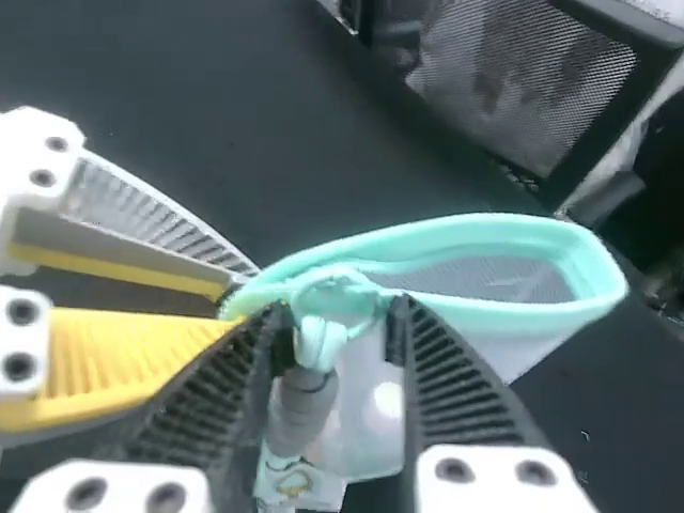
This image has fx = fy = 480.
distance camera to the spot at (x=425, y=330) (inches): 4
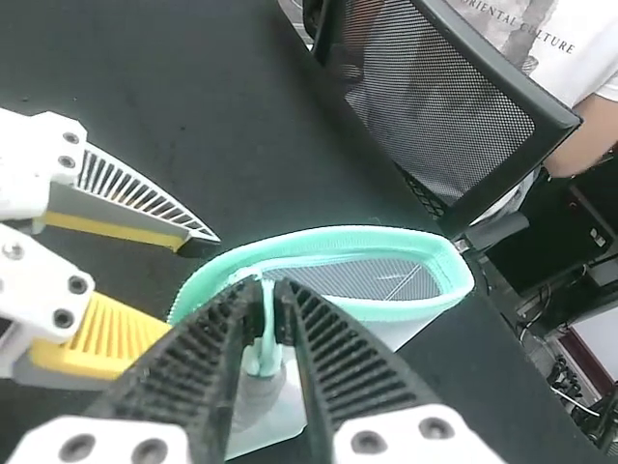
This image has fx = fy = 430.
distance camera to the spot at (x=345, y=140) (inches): 21
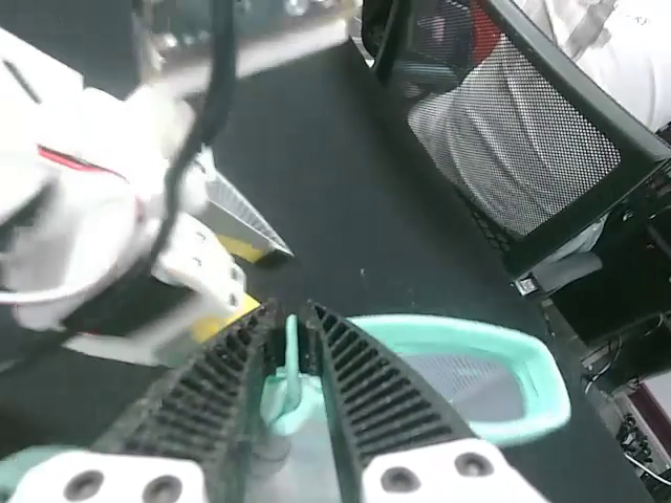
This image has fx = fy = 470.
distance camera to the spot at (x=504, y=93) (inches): 23
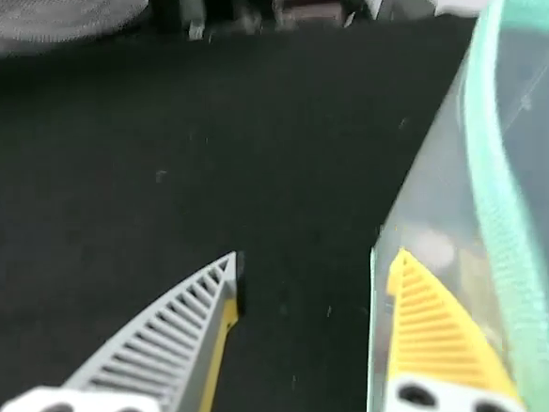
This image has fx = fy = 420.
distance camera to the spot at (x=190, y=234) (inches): 14
